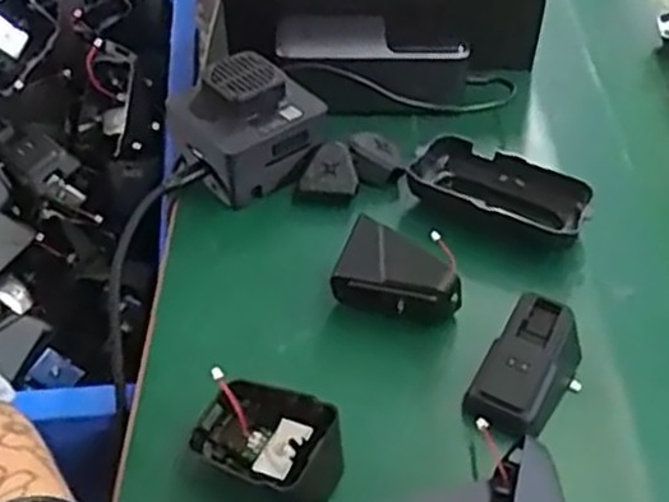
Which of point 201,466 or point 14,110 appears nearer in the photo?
point 201,466

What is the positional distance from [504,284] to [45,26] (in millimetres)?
391

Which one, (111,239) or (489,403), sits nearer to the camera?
(489,403)

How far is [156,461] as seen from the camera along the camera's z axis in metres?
0.38

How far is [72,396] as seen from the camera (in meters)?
0.45

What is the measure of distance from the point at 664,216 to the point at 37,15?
521mm

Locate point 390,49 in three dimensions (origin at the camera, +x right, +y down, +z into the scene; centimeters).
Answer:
(3.9, -13.5, 55.6)

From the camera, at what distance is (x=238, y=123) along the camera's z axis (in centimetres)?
50.3

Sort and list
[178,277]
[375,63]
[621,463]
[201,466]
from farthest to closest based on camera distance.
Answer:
[375,63] → [178,277] → [621,463] → [201,466]

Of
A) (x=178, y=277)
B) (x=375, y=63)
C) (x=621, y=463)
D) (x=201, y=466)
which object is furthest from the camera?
(x=375, y=63)

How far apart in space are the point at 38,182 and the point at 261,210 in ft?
0.53

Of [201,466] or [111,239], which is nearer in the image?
[201,466]

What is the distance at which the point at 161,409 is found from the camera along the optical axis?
40.7 centimetres

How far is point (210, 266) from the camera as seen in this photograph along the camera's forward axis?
48.7 cm

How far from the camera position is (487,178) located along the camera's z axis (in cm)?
51.9

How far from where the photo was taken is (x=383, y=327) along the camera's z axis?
44.8cm

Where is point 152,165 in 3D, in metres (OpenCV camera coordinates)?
(-0.124, -0.059, 0.581)

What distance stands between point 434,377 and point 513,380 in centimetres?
5.1

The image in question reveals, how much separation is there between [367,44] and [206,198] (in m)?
0.16

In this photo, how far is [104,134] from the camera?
23.90 inches

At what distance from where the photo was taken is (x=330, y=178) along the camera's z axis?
0.51m

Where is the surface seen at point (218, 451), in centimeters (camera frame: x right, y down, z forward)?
(-5.2, 9.2, 37.7)

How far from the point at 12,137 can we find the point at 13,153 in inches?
1.01
